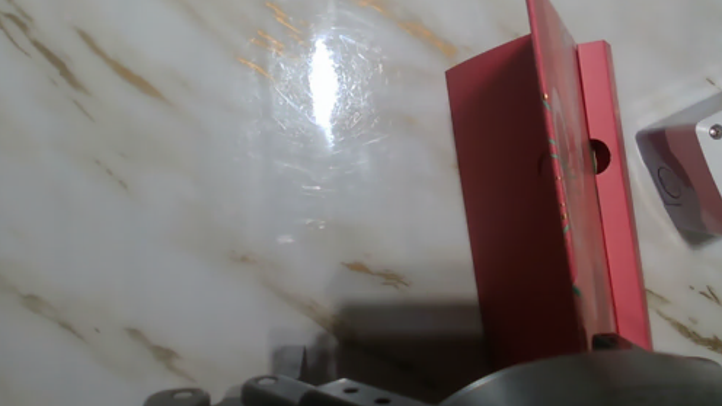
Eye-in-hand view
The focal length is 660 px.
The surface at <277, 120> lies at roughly 42 centimetres from the camera.
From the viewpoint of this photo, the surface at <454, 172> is 43 centimetres away.
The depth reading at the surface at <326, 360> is 43 centimetres.
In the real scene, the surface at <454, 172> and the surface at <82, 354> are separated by 27 centimetres, point to point.
